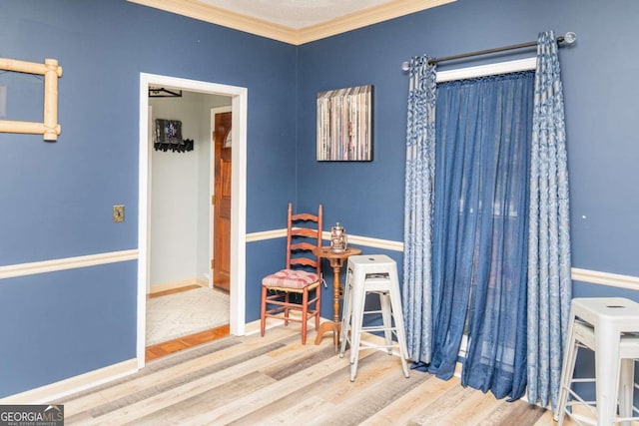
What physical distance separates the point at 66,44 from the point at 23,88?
37cm

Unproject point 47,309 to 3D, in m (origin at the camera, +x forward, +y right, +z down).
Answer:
(2.74, -1.63, 0.58)

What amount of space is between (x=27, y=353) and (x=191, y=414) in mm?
1033

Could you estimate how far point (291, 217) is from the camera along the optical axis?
4.07m

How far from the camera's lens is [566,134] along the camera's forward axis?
102 inches

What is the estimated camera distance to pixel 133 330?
314 centimetres

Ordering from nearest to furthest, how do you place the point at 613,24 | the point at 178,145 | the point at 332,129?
1. the point at 613,24
2. the point at 332,129
3. the point at 178,145

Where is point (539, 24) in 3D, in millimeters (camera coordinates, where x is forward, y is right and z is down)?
(2680, 1295, -1110)

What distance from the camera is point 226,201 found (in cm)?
497

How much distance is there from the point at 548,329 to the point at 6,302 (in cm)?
307

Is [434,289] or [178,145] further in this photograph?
[178,145]

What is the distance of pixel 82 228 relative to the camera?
2.86 metres

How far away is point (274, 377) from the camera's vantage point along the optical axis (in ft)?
10.1

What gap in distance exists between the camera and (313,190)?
160 inches

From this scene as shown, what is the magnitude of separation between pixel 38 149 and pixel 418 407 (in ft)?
8.89

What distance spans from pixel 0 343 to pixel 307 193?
2.47m

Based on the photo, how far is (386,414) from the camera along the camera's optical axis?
2625mm

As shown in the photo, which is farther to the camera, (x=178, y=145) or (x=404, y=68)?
(x=178, y=145)

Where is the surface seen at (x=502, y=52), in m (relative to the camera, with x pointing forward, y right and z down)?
(2.84, 1.14, -1.00)

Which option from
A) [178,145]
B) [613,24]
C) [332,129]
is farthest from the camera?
[178,145]

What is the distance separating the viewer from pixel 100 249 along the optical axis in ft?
9.67

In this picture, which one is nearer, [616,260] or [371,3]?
[616,260]

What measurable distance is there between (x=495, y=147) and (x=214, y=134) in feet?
10.4
